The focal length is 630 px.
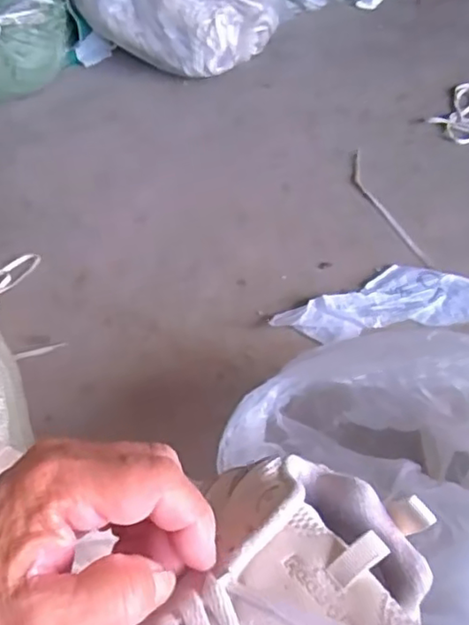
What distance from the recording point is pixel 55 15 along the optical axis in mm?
1352

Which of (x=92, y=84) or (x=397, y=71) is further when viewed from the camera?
(x=92, y=84)

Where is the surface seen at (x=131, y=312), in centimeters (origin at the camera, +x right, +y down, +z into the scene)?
(-15.6, -0.1, 96.3)

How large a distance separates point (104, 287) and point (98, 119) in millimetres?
474

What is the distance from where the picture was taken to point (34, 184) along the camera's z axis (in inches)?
47.62

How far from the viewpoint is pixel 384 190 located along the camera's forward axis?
42.32 inches

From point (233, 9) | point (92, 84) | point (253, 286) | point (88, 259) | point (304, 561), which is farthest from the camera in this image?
point (92, 84)

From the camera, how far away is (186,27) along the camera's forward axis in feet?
4.251

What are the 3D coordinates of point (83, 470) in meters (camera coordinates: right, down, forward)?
(-0.054, 0.057, 0.229)

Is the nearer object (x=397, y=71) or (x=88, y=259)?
(x=88, y=259)

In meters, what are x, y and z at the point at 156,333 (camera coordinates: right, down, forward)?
(-0.110, 0.029, 0.898)

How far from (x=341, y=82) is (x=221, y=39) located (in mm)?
263

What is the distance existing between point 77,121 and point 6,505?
1.210m

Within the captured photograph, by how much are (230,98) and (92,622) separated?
1.250m

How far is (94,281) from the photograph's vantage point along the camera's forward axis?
3.316 ft

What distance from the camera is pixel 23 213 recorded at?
1148 millimetres

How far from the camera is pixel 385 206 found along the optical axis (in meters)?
1.048

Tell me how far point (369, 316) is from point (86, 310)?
1.418 ft

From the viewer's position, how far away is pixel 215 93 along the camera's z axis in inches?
52.99

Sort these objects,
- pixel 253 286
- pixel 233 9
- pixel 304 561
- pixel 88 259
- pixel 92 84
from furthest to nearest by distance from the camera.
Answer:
1. pixel 92 84
2. pixel 233 9
3. pixel 88 259
4. pixel 253 286
5. pixel 304 561

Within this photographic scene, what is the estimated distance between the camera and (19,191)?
1.200 meters

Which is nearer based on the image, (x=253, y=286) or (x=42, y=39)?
(x=253, y=286)

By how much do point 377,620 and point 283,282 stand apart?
0.714 meters
